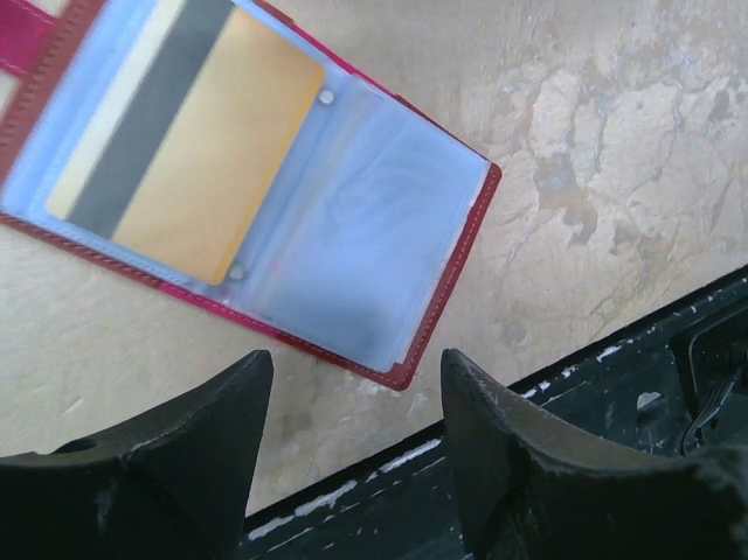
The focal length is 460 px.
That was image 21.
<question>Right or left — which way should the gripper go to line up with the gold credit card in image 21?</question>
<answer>Left</answer>
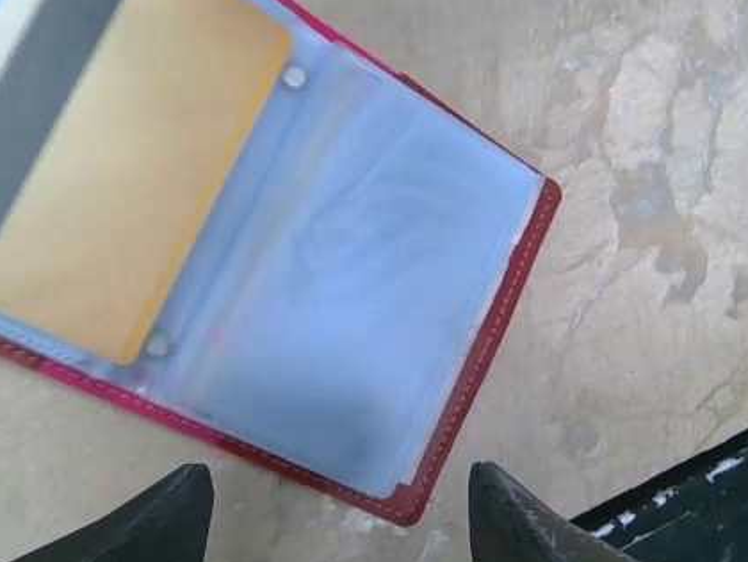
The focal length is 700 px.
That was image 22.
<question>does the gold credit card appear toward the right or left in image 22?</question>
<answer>Left</answer>
